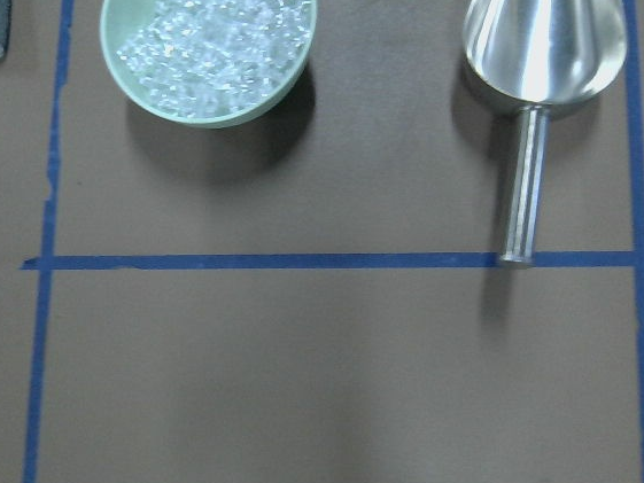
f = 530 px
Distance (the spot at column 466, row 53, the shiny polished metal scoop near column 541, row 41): 47 millimeters.
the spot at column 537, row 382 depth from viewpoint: 338 millimeters.
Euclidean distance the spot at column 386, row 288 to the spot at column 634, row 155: 184 millimeters.
